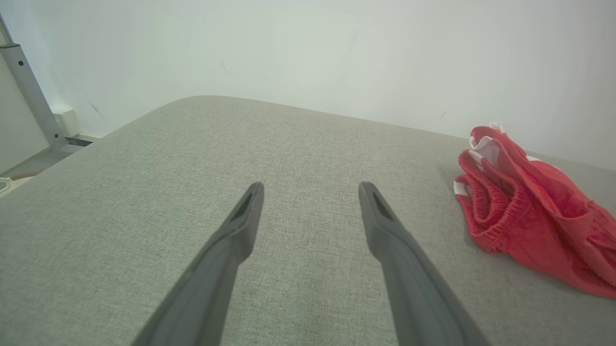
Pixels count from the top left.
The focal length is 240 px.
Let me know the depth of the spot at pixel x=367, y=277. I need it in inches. About 7.4 inches.
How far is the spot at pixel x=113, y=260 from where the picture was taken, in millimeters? About 174 millimeters.
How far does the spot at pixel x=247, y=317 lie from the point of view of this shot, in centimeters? About 15.8 centimeters.
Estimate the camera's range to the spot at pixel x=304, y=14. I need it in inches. About 20.4 inches.
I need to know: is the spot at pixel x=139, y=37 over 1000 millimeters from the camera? No.
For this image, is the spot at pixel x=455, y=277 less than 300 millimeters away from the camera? Yes.
